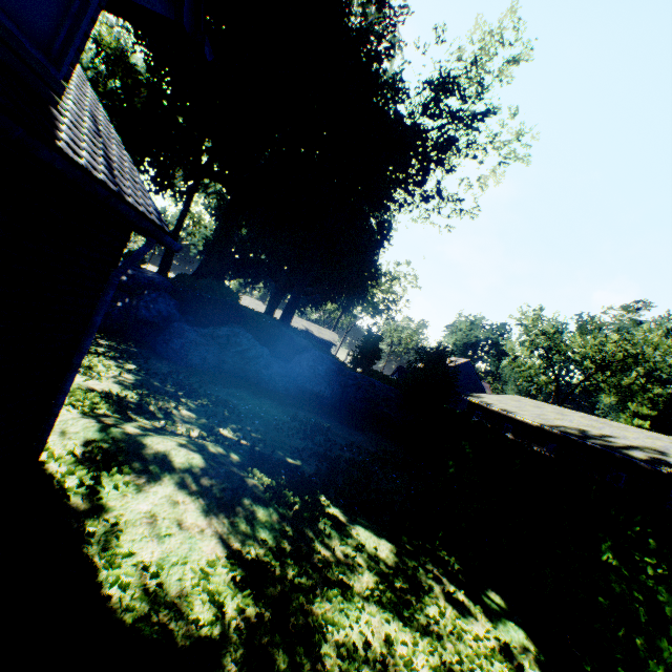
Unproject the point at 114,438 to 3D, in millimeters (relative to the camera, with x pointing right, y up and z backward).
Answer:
(-3361, -1557, -5109)

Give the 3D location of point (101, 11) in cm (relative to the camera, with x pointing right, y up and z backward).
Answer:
(-219, 303, -313)

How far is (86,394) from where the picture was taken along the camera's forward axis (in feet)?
23.1

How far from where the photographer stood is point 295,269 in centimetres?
4384

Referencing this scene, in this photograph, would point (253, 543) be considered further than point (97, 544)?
Yes

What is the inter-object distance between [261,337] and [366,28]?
844 inches

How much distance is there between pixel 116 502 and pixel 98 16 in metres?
5.02

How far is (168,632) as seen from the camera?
2.88 meters

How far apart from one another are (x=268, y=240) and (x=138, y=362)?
33620 mm

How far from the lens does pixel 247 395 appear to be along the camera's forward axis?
1298 cm

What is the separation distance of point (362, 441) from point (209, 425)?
22.0 feet

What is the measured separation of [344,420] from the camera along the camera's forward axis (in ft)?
51.4

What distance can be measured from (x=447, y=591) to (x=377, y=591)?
1.40m

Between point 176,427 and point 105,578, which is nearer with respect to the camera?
point 105,578

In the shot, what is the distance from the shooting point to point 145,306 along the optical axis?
14.6m

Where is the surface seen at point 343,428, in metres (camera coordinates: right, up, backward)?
(0.33, -3.88, -14.02)

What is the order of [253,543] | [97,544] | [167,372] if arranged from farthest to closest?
1. [167,372]
2. [253,543]
3. [97,544]

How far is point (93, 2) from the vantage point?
303cm

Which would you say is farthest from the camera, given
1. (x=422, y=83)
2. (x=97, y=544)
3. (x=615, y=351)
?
(x=615, y=351)

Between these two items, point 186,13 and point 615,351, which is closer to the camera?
point 186,13

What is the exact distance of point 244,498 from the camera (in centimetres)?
507

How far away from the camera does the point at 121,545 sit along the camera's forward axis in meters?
3.45

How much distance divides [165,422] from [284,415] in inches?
214
